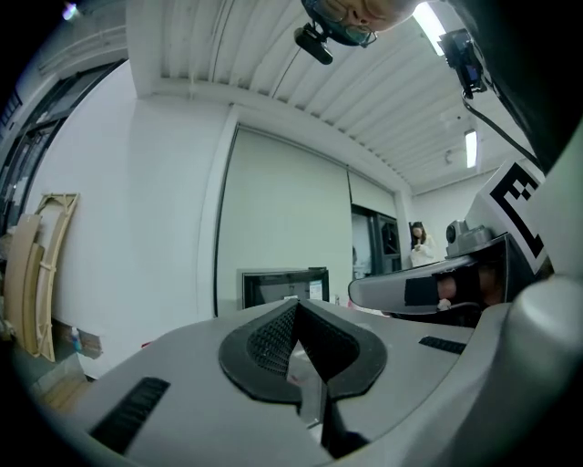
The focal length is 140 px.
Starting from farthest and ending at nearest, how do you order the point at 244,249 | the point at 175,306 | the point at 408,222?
the point at 408,222 → the point at 244,249 → the point at 175,306

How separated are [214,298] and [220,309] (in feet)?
0.39

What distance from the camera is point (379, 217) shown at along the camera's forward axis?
257.8 centimetres

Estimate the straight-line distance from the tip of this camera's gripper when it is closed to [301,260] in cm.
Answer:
137.9

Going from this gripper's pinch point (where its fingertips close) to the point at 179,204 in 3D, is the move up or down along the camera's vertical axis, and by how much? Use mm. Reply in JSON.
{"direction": "up", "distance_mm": 262}

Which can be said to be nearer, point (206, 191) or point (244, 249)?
point (206, 191)

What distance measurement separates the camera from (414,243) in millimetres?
1835

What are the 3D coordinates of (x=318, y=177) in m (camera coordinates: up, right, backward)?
(0.760, 0.342, -1.801)

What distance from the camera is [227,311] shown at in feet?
3.31

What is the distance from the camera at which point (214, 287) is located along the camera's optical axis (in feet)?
3.19

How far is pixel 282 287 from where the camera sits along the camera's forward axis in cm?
52.7

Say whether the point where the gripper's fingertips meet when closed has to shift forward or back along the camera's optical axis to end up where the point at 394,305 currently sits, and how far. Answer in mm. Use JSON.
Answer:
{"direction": "back", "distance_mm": 31}

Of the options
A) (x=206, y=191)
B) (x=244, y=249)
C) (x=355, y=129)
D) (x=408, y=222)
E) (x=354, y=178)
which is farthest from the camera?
(x=408, y=222)

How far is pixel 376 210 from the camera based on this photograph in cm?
244.9

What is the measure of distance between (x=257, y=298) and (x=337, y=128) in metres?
2.38

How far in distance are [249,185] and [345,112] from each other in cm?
165.9

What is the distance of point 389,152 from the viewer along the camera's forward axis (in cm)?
211.2

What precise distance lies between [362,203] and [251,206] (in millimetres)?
1859

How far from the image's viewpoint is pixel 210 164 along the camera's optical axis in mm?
1003

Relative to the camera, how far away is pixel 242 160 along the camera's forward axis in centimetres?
131.1

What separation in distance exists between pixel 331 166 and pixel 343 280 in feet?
5.55

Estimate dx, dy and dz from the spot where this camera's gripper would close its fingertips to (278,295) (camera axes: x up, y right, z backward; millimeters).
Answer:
(-193, -68, -402)

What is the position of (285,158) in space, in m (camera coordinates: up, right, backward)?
(0.926, -0.098, -1.589)

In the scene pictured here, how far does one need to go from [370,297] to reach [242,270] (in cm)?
120.0

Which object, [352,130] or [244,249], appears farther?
[352,130]

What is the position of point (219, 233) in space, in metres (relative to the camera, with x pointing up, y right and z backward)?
(-0.004, -0.636, -1.094)
